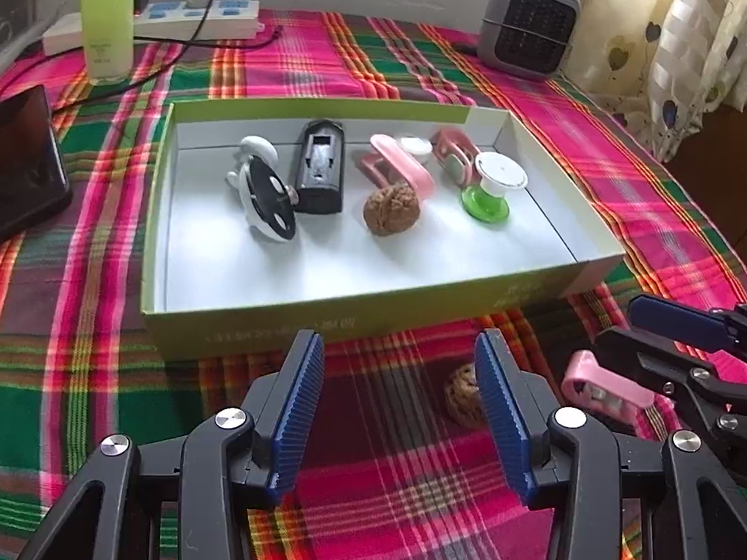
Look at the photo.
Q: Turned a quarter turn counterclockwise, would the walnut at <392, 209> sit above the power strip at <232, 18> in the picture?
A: yes
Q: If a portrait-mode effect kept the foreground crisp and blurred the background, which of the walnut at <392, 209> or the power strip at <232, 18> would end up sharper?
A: the walnut
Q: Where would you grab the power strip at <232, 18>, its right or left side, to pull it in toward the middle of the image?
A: right
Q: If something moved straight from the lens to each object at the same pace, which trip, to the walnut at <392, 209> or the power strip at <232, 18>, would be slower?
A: the power strip
